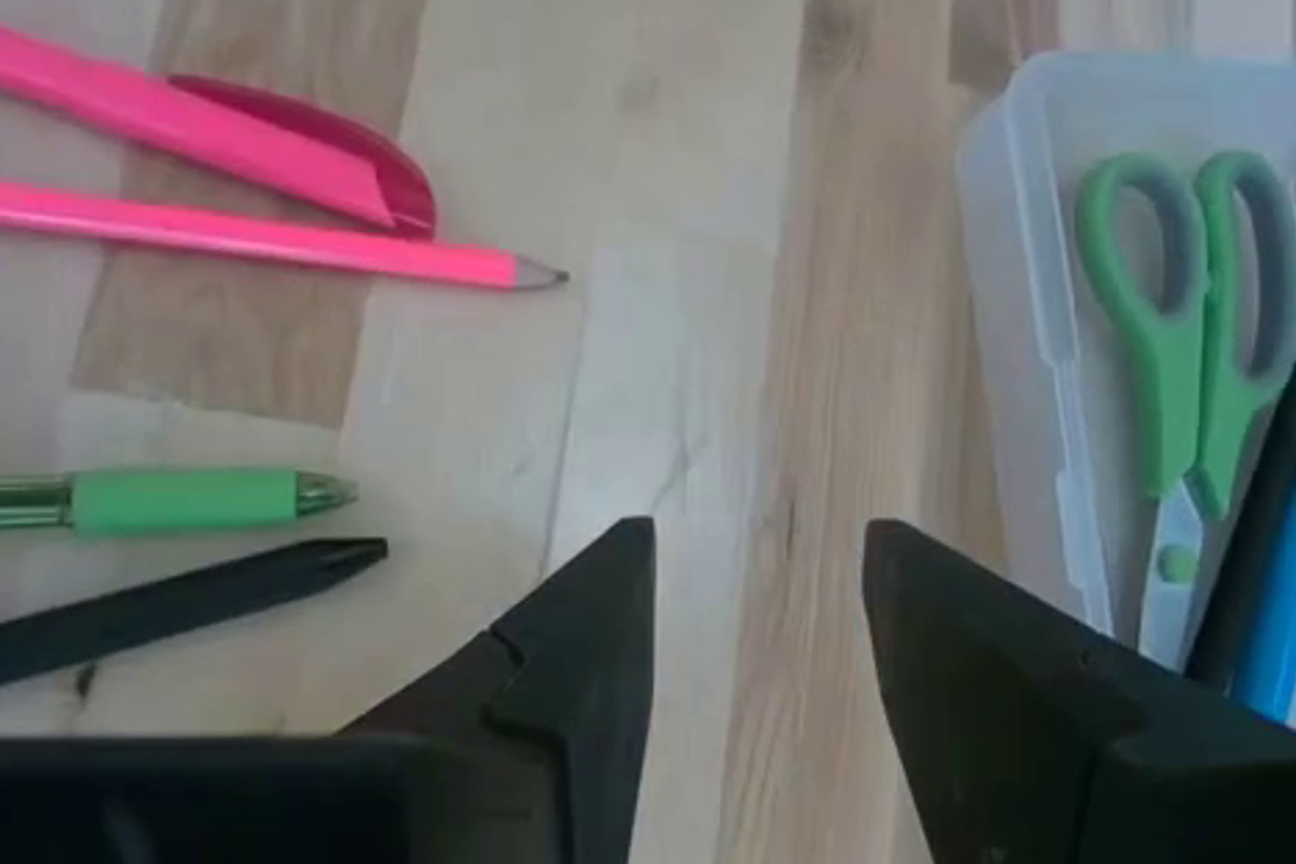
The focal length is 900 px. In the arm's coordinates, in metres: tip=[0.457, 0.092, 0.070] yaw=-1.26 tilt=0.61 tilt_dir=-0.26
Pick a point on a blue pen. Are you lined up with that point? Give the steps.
Blue pen: at (1289, 585)
Going straight down, the gripper lands at: (593, 544)
Error right in the image ≈ 0.181 m
Error up in the image ≈ -0.011 m
Image right, in the arm's axes = (cos(yaw), sin(yaw)) = (cos(-1.26), sin(-1.26)) = (0.306, -0.952)
Image up, in the arm's axes = (-sin(yaw), cos(yaw)) = (0.952, 0.306)
Move = error right * image right + error up * image up = 0.181 * (0.306, -0.952) + (-0.011) * (0.952, 0.306) = (0.045, -0.176) m
Target = tip + move = (0.457, 0.092) + (0.045, -0.176) = (0.502, -0.084) m
Length of the move = sqrt(0.045^2 + (-0.176)^2) = 0.182 m
Lined up (within 0.02 m)? 0.182 >= 0.02, so no
